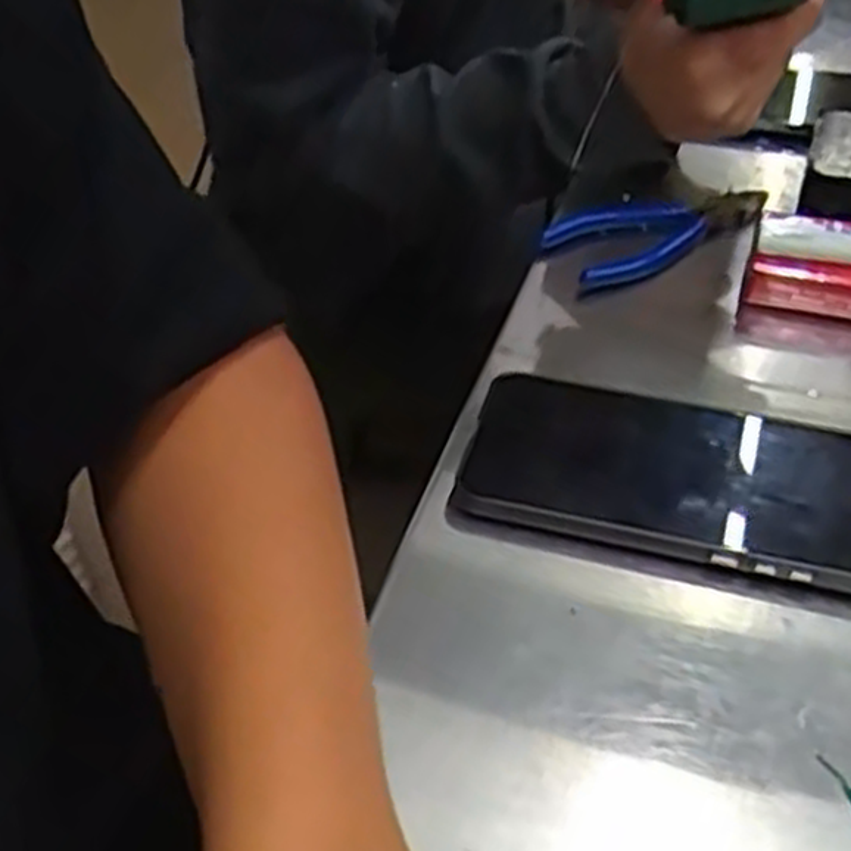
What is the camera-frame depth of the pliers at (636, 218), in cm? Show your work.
Opposite edges: (539, 253), (761, 212)
Actual span across the line of sight ≈ 11.5 cm
Span in pixels = √((761 − 539)² + (253 − 212)²) = 226 px
Focal length ≈ 1110 px
Distance = focal length × actual span / span in pixels = 1110 × 11.5 / 226 = 56.5 cm
